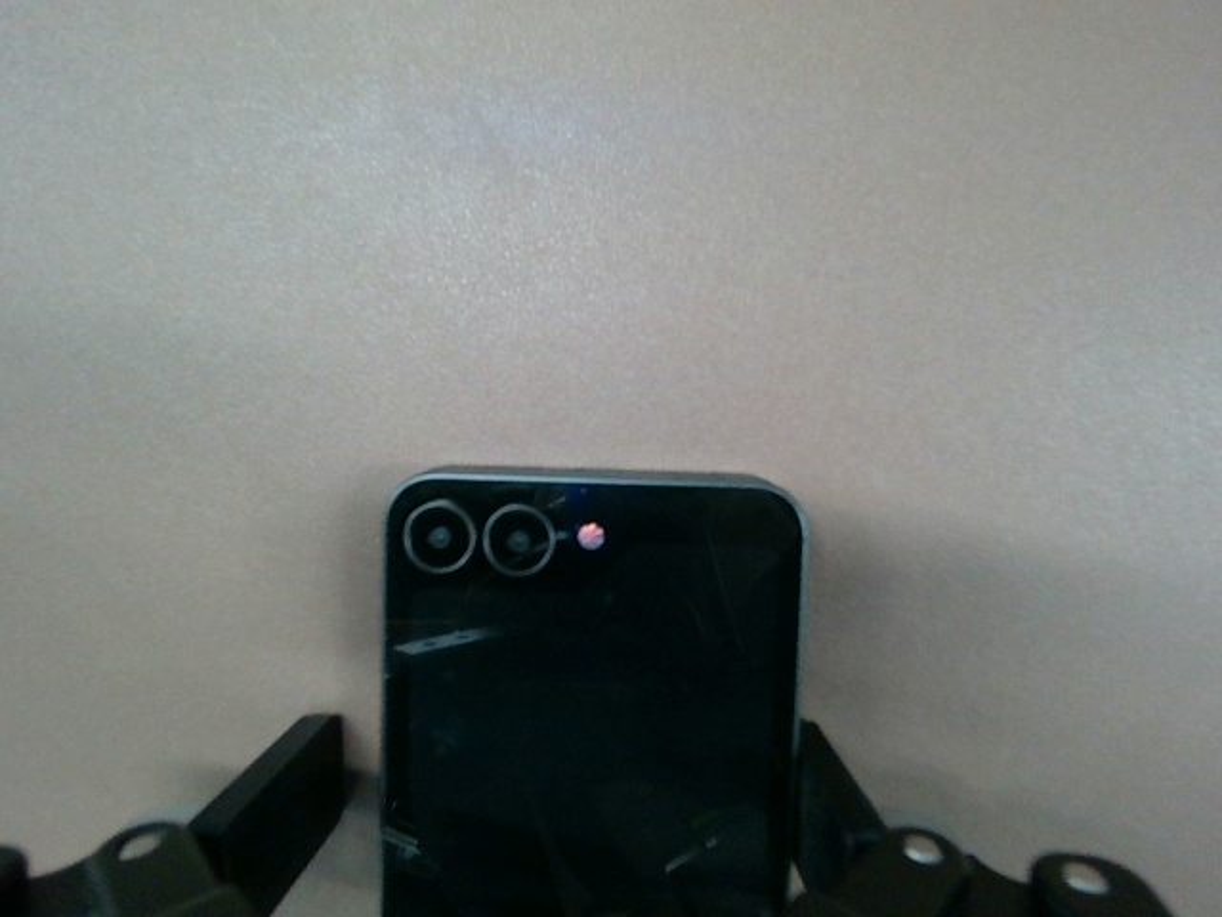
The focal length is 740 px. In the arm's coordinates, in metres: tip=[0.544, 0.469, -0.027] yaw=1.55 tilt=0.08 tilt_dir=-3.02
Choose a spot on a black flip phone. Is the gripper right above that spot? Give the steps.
Black flip phone: at (592, 660)
Going straight down, the gripper lands at: (566, 730)
Error right in the picture ~ 0.006 m
Error up in the picture ~ 0.026 m
Picture right, in the arm's axes = (cos(yaw), sin(yaw)) = (cos(1.55), sin(1.55)) = (0.021, 1.000)
Picture up, in the arm's axes = (-sin(yaw), cos(yaw)) = (-1.000, 0.021)
Move = error right * picture right + error up * picture up = 0.006 * (0.021, 1.000) + 0.026 * (-1.000, 0.021) = (-0.026, 0.007) m
Target = tip + move = (0.544, 0.469) + (-0.026, 0.007) = (0.518, 0.476) m
Length of the move = sqrt((-0.026)**2 + 0.007**2) = 0.027 m
Lined up (within 0.02 m)? 0.027 >= 0.02, so no
